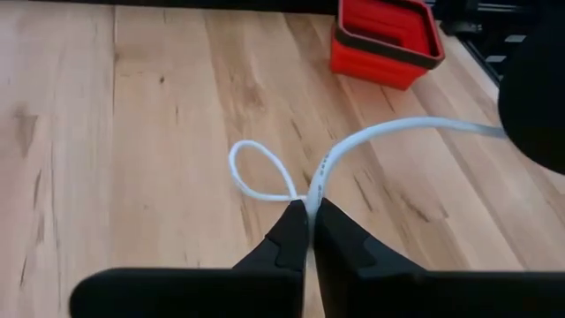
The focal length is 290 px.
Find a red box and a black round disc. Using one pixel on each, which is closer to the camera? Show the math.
Red box: pixel (387, 49), depth ~ 27.8 cm
Black round disc: pixel (532, 84), depth ~ 10.6 cm
Comparison: 10.6 < 27.8
Closer: black round disc
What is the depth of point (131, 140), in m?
0.224
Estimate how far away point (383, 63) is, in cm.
29.5
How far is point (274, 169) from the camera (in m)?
0.237
